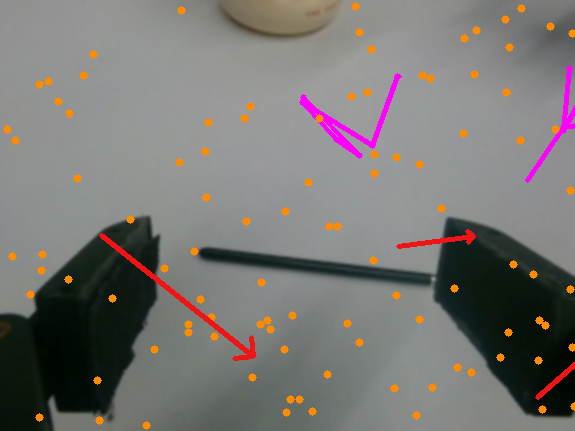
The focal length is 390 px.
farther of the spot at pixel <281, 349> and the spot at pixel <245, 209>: The spot at pixel <245, 209>
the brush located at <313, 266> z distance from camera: 0.199 meters
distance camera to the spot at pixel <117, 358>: 0.074 meters
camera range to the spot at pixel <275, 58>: 0.297 meters
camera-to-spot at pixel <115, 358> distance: 0.074 meters
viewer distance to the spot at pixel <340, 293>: 0.194 meters
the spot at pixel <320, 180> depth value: 0.234 meters
